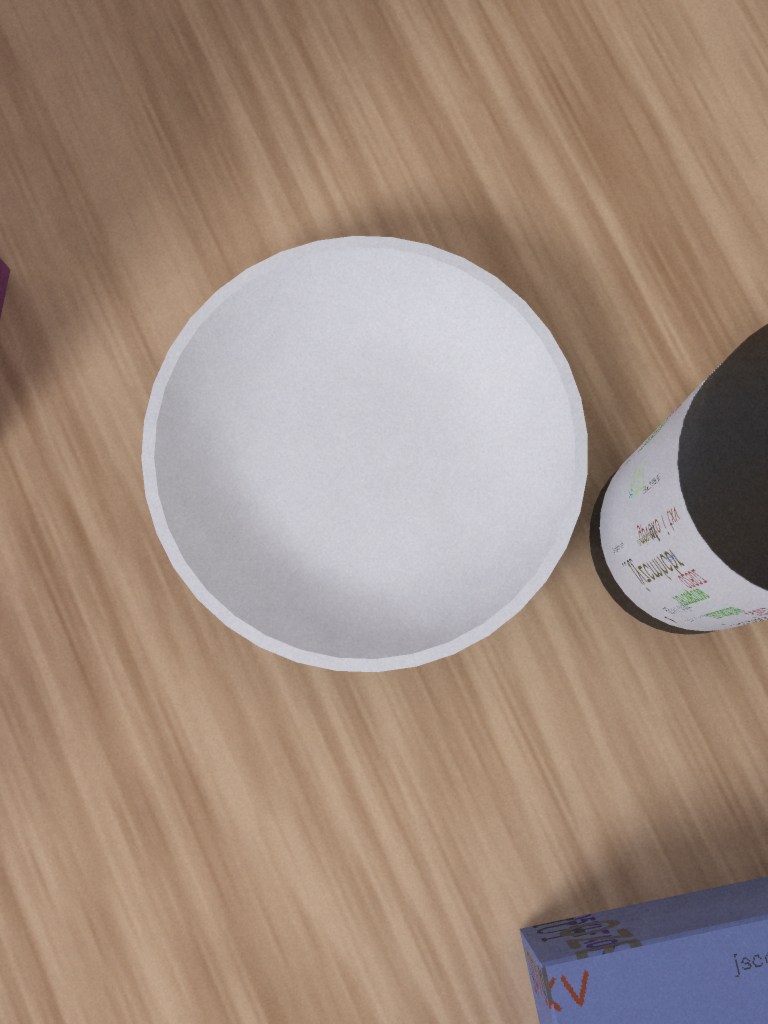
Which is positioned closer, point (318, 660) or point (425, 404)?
point (318, 660)

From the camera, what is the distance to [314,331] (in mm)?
296

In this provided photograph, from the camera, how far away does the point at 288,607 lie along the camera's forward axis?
28.0 cm

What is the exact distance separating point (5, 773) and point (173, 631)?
0.173 feet

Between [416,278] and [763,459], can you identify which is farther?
[416,278]

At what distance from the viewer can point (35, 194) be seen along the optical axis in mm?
309

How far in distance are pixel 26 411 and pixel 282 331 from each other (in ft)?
0.228

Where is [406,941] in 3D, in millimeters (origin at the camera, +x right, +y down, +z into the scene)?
(5, 102, 278)

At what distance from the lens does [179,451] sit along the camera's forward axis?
0.283m

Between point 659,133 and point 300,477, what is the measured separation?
0.440ft

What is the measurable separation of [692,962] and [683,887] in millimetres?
41

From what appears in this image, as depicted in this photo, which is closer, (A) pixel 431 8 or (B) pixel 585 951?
(B) pixel 585 951

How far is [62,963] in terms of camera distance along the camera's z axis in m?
0.277

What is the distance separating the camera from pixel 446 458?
29.4cm

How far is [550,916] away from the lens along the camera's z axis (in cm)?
27.9

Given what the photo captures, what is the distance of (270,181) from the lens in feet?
1.017

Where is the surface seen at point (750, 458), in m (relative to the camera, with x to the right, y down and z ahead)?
(0.056, -0.008, 0.179)
